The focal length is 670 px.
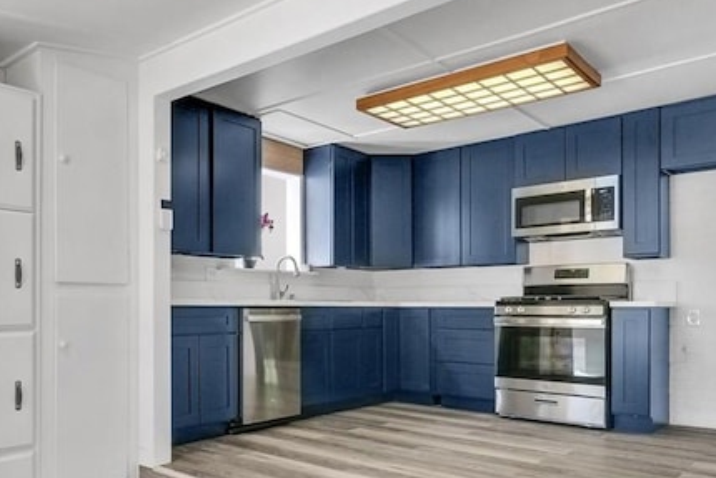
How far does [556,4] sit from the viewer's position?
116 inches

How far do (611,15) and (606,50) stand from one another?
0.47 meters

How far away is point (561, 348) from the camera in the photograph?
4667mm

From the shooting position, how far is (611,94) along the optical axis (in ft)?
13.9

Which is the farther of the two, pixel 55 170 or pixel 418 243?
pixel 418 243

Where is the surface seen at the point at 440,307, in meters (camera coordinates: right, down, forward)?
(0.69, 0.57, 5.50)

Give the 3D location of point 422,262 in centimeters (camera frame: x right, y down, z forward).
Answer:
(58, 21, 593)

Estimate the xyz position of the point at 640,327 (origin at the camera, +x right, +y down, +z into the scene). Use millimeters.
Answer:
(1891, 591, 4361)

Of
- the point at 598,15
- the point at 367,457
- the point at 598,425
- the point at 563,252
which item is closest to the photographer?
the point at 598,15

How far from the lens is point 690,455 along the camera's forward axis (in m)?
3.62

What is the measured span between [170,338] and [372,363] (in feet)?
6.96

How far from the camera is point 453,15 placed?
10.1 feet

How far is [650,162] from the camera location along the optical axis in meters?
4.59

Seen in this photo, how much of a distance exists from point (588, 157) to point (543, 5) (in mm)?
2163

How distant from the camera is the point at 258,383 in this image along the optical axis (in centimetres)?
446

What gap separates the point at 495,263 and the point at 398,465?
7.93ft

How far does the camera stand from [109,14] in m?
3.08

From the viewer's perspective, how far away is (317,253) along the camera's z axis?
572 centimetres

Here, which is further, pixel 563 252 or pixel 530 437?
pixel 563 252

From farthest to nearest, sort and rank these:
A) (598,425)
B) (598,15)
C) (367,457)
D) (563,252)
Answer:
(563,252) > (598,425) > (367,457) > (598,15)

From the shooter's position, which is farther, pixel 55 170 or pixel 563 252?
pixel 563 252

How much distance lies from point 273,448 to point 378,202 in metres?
2.66

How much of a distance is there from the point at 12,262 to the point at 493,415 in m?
3.47
